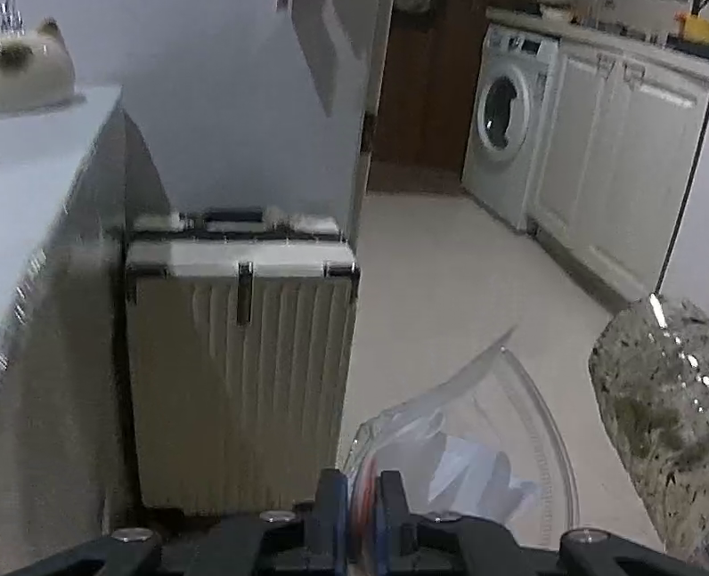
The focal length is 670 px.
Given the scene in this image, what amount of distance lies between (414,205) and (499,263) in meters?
0.646

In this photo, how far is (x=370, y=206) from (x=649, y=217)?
4.240 ft

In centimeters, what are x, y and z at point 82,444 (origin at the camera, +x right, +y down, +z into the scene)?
(-24.2, 13.6, 54.4)

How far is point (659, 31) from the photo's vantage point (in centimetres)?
248.1

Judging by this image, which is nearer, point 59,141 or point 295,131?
point 59,141

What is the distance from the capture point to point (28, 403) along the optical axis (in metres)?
0.355

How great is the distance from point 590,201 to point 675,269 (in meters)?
0.528

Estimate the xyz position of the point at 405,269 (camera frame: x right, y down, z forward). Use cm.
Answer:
(17.9, -6.6, 233.0)

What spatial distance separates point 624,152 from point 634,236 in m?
0.287

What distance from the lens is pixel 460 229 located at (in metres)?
2.771

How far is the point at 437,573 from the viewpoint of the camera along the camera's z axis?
0.305 feet

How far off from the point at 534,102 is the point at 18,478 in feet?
8.501

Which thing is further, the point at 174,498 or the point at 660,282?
the point at 660,282

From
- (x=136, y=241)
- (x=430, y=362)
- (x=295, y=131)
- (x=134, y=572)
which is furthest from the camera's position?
(x=430, y=362)

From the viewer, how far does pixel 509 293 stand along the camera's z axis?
88.74 inches

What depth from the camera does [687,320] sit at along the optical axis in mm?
242

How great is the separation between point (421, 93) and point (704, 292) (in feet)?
6.402

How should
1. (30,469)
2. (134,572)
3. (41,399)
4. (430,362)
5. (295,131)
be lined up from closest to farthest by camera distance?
(134,572), (30,469), (41,399), (295,131), (430,362)

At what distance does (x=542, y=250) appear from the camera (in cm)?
266.4

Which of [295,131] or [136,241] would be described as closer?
[136,241]

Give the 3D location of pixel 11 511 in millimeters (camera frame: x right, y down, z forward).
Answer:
(-175, 111, 292)

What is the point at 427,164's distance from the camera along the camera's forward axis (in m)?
3.419

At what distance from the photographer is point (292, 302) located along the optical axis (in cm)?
96.2
